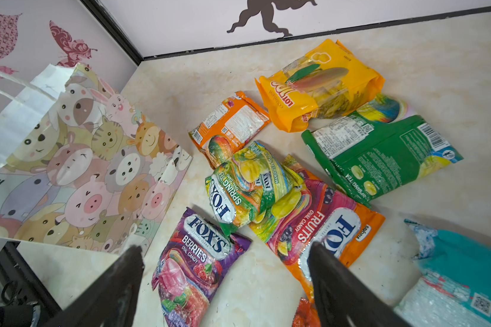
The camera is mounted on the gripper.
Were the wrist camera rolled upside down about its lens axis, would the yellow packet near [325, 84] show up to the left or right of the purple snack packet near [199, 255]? left
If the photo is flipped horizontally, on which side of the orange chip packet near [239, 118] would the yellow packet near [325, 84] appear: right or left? left
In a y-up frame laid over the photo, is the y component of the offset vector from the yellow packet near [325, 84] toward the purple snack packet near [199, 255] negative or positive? negative
